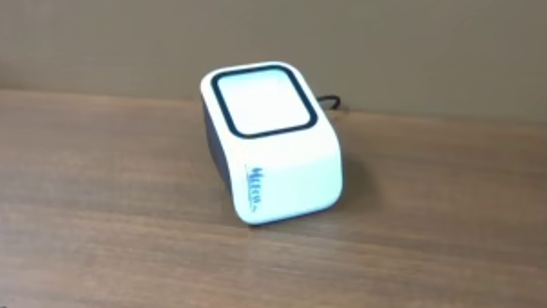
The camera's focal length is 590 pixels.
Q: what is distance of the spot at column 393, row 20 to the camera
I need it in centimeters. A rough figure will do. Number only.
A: 57
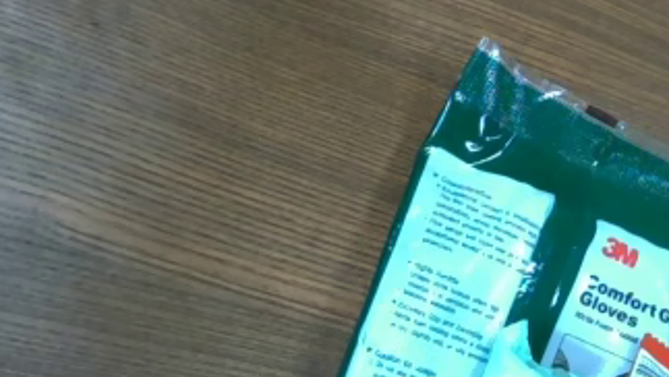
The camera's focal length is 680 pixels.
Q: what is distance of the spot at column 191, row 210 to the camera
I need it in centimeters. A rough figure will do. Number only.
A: 25
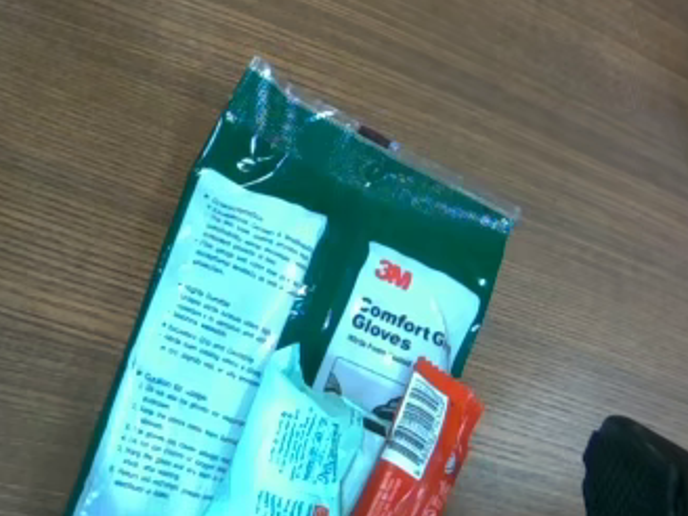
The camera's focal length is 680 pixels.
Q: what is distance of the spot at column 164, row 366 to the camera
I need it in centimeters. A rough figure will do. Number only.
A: 23
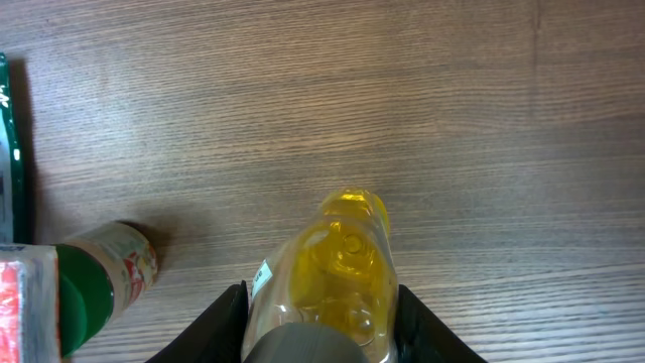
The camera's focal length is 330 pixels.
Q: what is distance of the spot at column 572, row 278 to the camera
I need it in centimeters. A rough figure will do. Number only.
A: 27
